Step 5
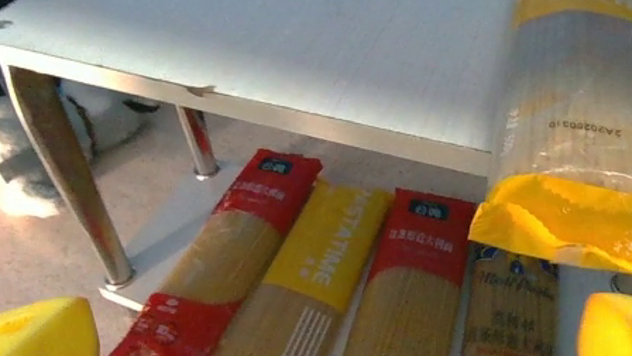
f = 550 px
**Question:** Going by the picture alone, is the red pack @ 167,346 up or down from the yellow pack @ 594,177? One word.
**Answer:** down

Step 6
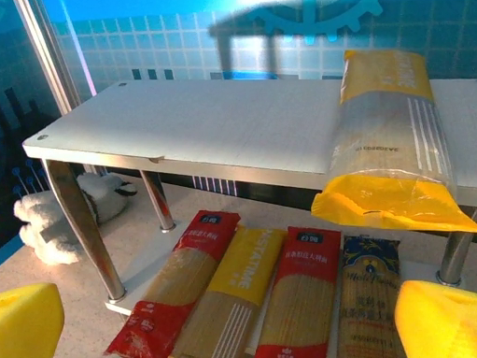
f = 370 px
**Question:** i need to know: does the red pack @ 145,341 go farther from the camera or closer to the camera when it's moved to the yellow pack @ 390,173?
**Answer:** closer

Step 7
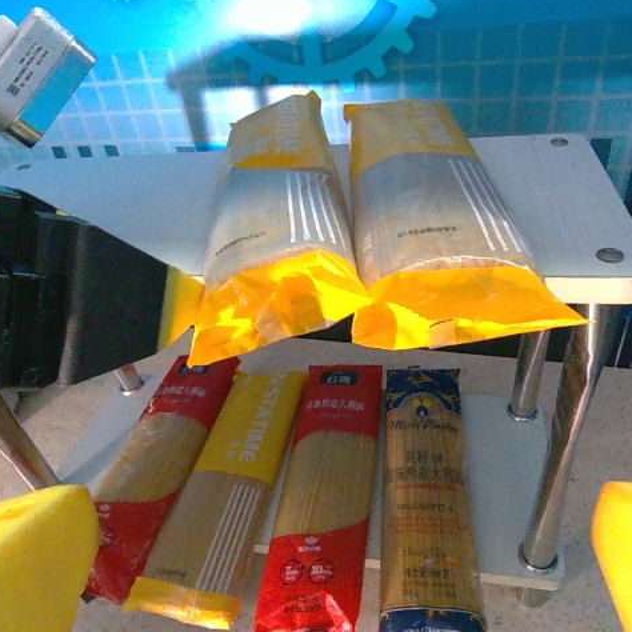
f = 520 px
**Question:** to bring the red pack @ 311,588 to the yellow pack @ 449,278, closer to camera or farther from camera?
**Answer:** closer

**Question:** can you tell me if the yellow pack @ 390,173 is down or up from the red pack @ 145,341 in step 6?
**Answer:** up

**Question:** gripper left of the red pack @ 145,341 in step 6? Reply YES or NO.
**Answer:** NO

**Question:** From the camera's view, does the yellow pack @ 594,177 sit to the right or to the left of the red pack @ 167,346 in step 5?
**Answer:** right

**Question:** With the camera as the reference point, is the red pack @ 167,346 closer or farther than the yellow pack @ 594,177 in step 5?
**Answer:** farther

